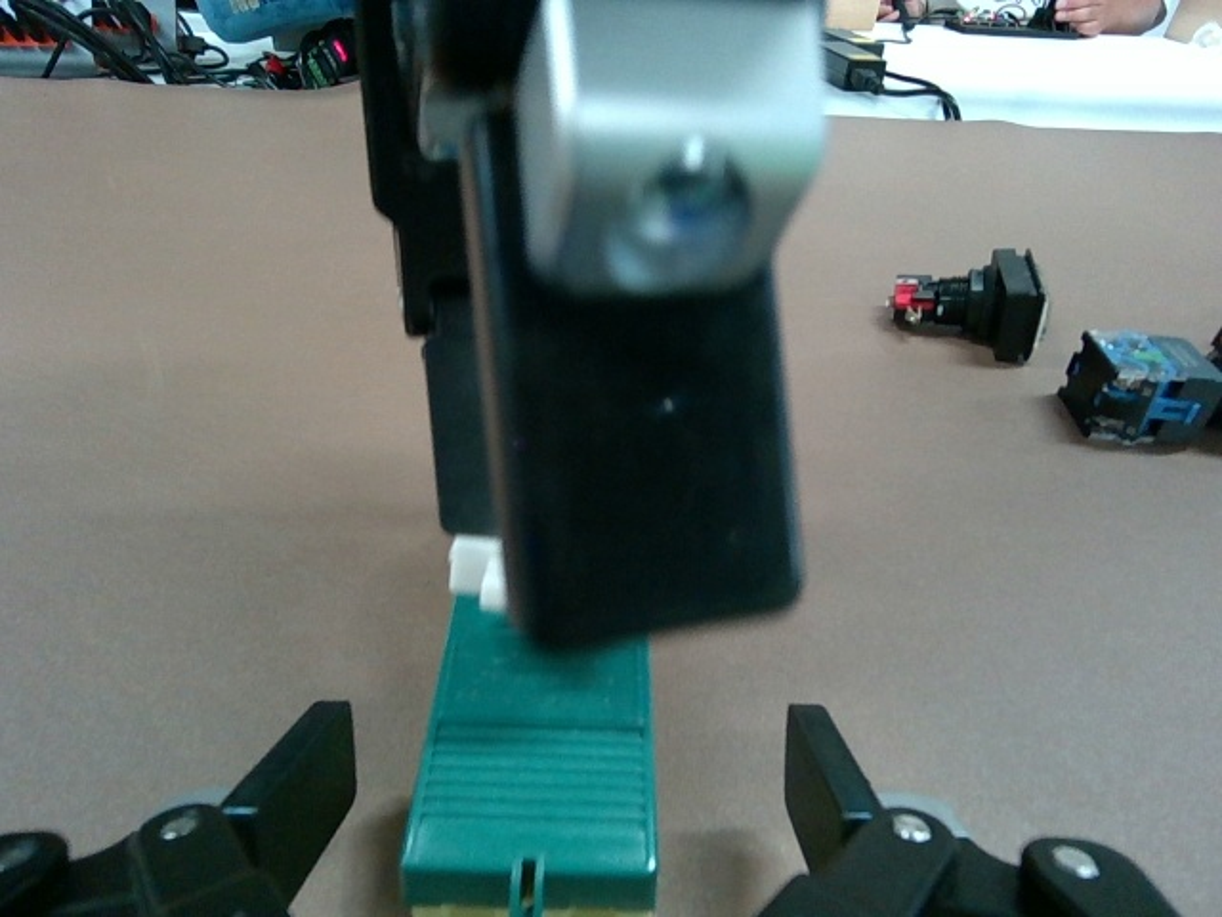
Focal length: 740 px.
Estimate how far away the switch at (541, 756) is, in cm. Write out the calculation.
Actual size ≈ 4.2 cm
Edges: (421, 756), (653, 756)
Size in the image = 653 - 421 = 232 px
Depth = focal length * actual size / size in the image = 740 * 4.2 / 232 = 13.4 cm
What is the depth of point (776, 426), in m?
0.077
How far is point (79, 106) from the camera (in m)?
0.546
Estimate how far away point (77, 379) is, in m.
0.274
